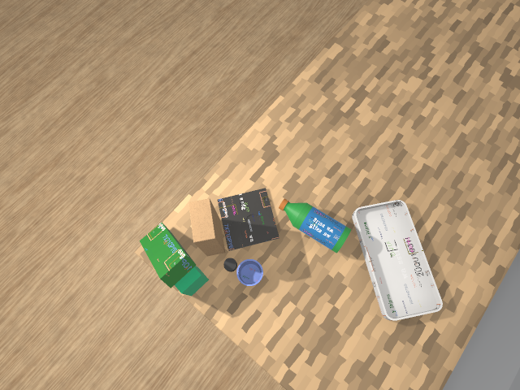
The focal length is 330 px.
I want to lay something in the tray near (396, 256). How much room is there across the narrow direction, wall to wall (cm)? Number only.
13
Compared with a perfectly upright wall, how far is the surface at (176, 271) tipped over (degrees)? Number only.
40
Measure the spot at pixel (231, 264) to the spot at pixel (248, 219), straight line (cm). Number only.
13
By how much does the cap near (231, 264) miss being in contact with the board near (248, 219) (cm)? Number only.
2
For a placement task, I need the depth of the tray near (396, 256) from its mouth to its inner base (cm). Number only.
2
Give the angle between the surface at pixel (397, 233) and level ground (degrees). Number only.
0
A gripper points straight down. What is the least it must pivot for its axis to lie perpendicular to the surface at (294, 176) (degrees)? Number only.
0
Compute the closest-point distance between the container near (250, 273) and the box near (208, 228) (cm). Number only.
5
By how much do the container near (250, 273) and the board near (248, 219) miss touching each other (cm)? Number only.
4
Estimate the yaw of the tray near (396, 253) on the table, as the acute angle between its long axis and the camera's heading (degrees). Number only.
8
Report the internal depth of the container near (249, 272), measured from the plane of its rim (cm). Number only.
3
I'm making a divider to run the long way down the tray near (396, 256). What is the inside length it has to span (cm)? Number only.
27
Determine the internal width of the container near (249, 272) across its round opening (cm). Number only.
6
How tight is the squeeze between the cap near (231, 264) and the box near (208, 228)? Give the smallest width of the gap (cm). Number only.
2
